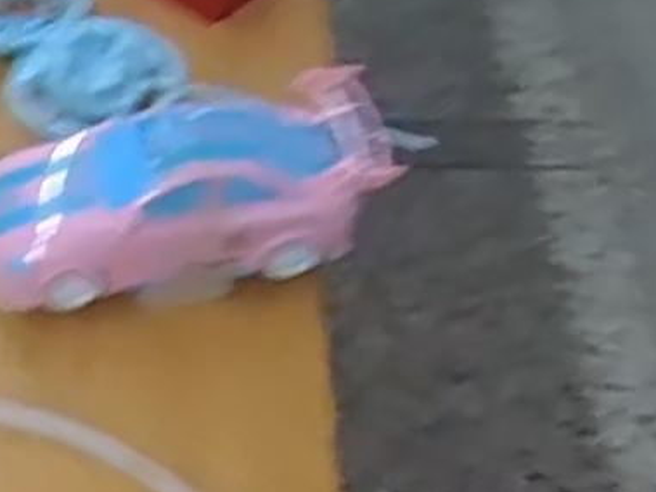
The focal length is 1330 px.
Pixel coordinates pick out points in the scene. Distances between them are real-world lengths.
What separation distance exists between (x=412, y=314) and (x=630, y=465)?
0.295m

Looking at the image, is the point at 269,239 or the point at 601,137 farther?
the point at 601,137

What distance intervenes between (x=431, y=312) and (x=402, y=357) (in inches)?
2.86

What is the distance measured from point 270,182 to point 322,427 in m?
0.120

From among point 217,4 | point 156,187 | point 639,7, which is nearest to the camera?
point 156,187

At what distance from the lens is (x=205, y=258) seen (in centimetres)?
66.1

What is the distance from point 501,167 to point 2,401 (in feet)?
4.070

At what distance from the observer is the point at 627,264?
1.696 meters

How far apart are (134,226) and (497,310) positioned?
1.065 meters

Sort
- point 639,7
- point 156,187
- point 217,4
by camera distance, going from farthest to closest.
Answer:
point 639,7 → point 217,4 → point 156,187

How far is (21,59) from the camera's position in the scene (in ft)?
2.516

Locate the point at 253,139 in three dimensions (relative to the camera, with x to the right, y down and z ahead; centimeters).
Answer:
(-3.6, -5.2, 65.1)

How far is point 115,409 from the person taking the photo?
639 mm

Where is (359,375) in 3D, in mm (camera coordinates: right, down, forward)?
(34, 151, 1595)

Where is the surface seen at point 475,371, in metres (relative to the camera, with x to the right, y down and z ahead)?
(0.168, 0.147, 1.611)

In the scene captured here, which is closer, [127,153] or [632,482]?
[127,153]

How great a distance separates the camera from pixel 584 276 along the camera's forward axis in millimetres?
1689

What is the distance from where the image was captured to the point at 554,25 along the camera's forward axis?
1843 mm

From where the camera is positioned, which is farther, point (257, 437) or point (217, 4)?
point (217, 4)

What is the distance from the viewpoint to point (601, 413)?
5.195ft

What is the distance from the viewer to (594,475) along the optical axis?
5.077ft

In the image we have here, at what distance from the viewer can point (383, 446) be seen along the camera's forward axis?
1.545m

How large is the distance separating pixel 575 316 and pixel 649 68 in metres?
0.346
